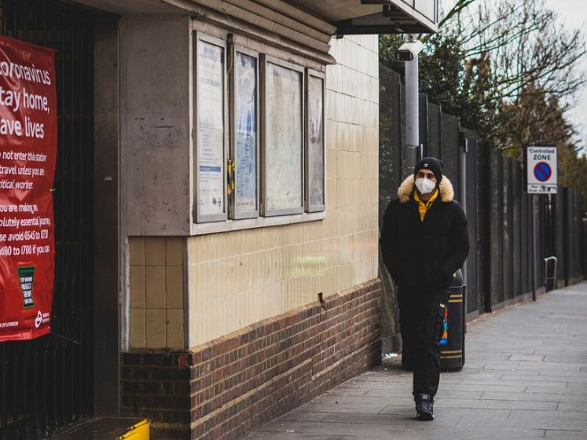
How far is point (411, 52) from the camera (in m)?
11.94
